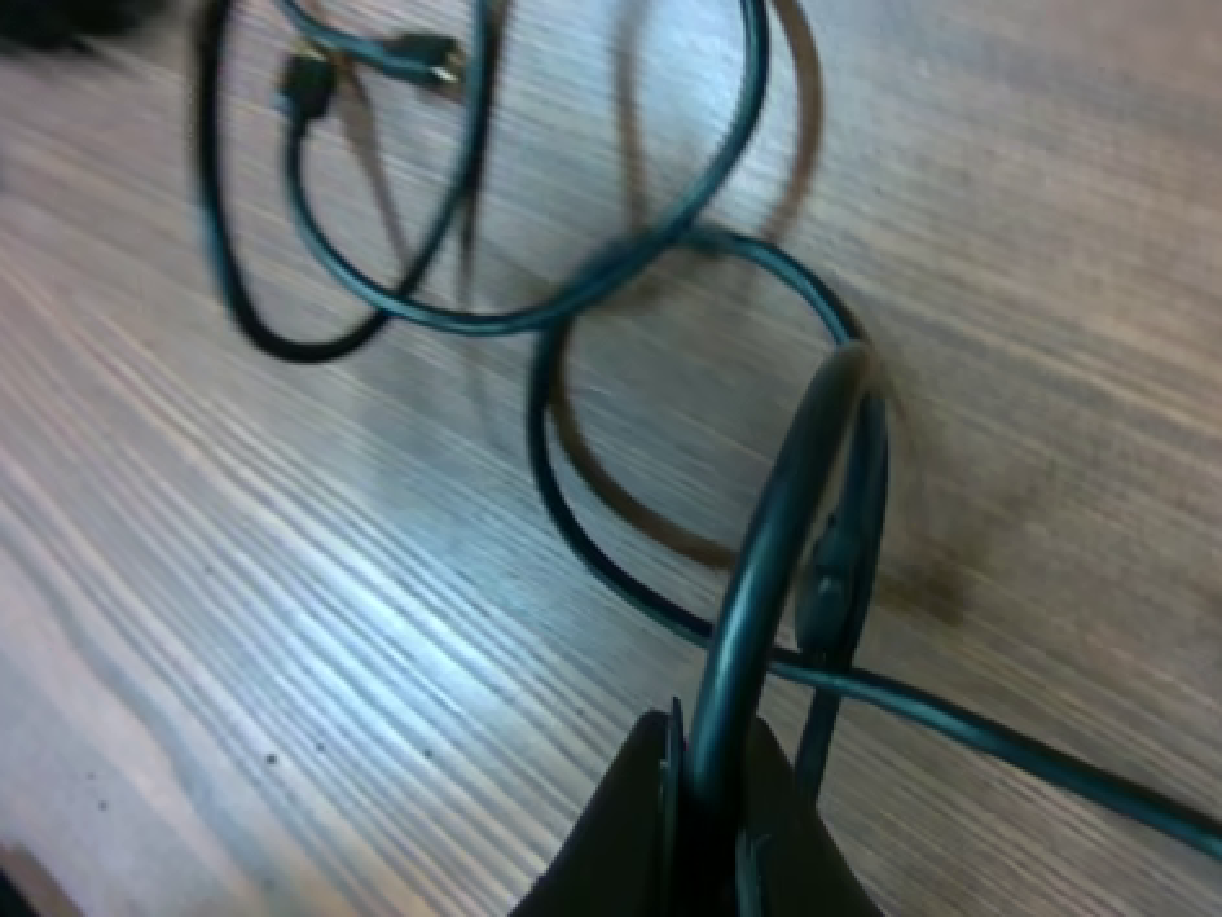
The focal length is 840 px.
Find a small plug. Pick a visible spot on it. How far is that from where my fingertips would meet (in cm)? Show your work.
Where the fingertips would meet: pixel (704, 757), depth ≈ 9.5 cm
Small plug: pixel (309, 71), depth ≈ 25.6 cm
Ahead = object depth - fingertip depth = 25.6 - 9.5 = 16.1 cm
Right of the fingertips ≈ -12.2 cm
Down from the fingertips ≈ -15.1 cm
Straight-line distance = √(ahead² + right² + down²) = √(16.1² + (-12.2)² + (-15.1)²) = 25.2 cm
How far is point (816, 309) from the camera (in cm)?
19.5
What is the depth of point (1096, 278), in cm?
17.3
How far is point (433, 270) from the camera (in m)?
0.24
